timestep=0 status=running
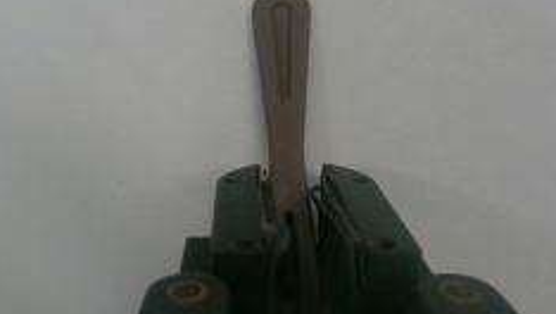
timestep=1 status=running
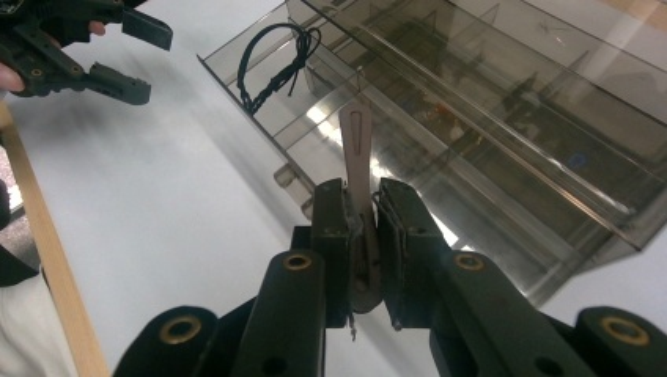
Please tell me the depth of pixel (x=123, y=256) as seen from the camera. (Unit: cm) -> ~27.1 centimeters
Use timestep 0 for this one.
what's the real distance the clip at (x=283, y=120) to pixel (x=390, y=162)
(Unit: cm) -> ~2.6 centimeters
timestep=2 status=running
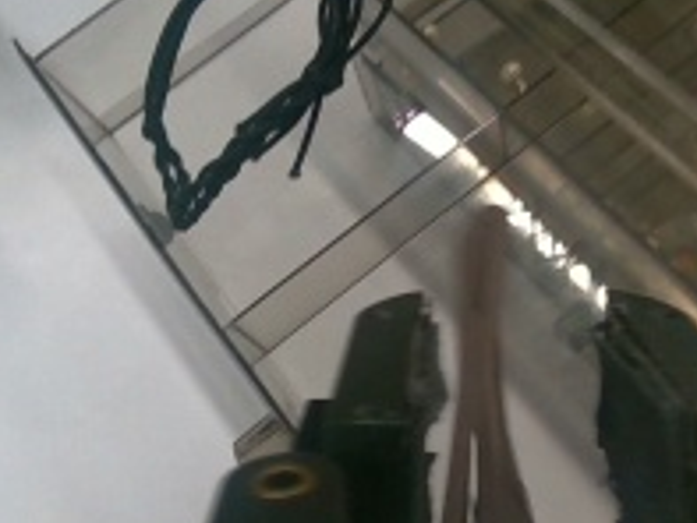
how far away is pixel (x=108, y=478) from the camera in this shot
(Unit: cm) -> ~23.3 centimeters
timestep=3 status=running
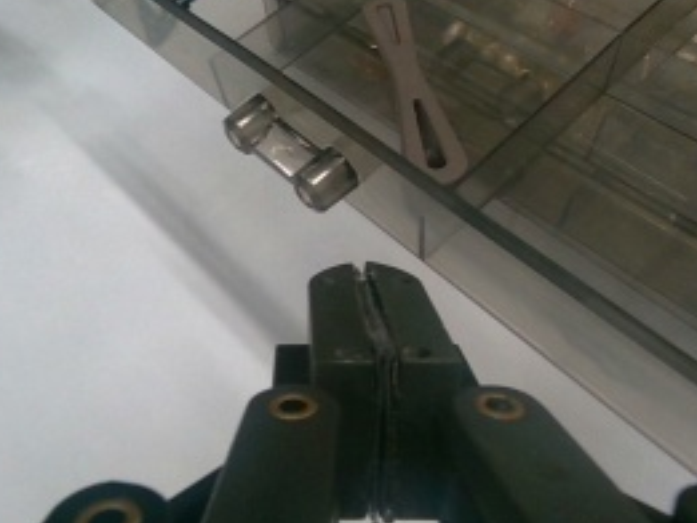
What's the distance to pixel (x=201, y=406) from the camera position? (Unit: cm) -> ~18.8 centimeters
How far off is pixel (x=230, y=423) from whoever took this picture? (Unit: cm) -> ~18.5 centimeters
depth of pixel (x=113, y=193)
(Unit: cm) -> ~23.9 centimeters
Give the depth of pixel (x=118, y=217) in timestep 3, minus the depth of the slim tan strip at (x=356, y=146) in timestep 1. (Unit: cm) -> 12.3 centimeters
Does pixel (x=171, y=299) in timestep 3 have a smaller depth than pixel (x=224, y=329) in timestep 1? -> nope
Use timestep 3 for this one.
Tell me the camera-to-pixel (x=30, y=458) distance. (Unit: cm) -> ~18.3 centimeters
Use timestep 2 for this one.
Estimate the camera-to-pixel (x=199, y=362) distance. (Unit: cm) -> ~24.1 centimeters
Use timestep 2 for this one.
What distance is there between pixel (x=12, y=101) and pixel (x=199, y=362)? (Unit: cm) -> ~13.6 centimeters
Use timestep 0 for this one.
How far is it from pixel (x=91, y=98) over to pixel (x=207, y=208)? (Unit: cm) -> ~3.9 centimeters
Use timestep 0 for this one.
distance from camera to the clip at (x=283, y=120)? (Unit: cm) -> ~11.6 centimeters
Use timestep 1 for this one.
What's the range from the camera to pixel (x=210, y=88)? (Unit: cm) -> ~33.4 centimeters
